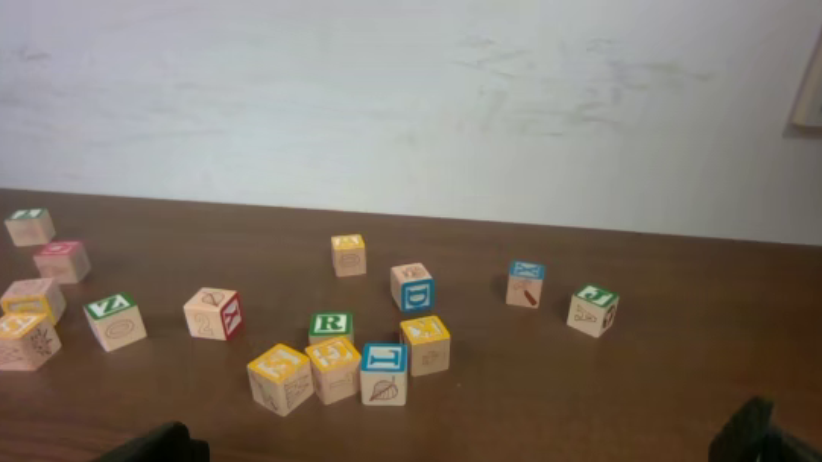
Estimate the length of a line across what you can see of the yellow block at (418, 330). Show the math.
Actual size ~ 3.0 cm
Endpoints: (405, 333), (444, 326)
Apparent size = sqrt((444 - 405)**2 + (333 - 326)**2) = 40 px
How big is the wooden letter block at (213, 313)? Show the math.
Actual size ~ 3.9 cm
Endpoints: (213, 289), (213, 338)
Apparent size = 338 - 289 = 49 px
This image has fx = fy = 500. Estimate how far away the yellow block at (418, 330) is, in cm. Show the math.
Distance = focal length * actual size / apparent size = 500 * 3.0 / 40 = 37.5 cm
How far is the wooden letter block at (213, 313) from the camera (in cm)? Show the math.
Distance = focal length * actual size / apparent size = 500 * 3.9 / 49 = 39.8 cm
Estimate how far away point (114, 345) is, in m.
0.383
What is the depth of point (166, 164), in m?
0.639
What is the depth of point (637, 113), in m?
0.544
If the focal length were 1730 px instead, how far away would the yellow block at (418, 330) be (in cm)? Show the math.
Distance = focal length * actual size / apparent size = 1730 * 3.0 / 40 = 129.8 cm
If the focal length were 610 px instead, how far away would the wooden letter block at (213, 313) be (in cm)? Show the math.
Distance = focal length * actual size / apparent size = 610 * 3.9 / 49 = 48.6 cm
